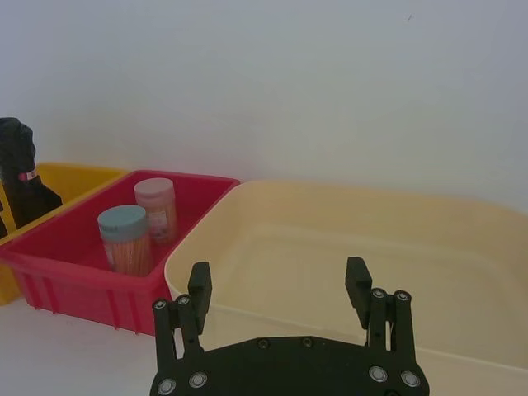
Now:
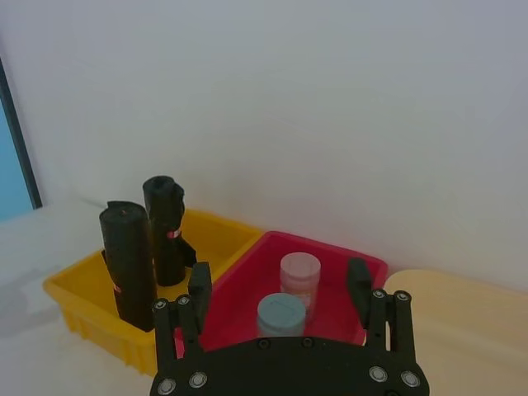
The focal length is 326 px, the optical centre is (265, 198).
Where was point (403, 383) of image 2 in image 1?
on the gripper
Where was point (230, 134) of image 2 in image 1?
[83, 78]
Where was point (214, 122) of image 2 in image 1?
[66, 67]
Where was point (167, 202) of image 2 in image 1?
[10, 140]
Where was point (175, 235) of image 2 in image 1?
[29, 177]
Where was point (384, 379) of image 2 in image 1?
on the gripper
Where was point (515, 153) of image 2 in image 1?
[313, 62]
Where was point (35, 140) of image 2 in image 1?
out of view
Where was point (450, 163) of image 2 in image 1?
[270, 79]
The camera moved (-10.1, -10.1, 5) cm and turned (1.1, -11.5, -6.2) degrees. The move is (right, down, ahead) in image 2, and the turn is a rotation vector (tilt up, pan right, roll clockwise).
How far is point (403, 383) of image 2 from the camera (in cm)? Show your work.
In image 1: it moves with the camera, so can't triangulate
Depth by eye ≈ 9.5 cm
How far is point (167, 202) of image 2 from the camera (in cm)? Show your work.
In image 1: (10, 140)
Lens distortion: small
Corrected for the turn = (10, 140) rotated by (-1.1, 11.5, 6.2) degrees = (109, 132)
Disparity in y = 132 - 202 = -70 px
Pixels from centre = 132 - 198 = -66 px
Depth = (focal length · move down - pixels from centre · move ahead) / disparity = (326 · (-10.1) - (-66) · 5) / (-70) = (-3292.6 - (-330)) / (-70) = -2962.6 / (-70) = 42.3 cm
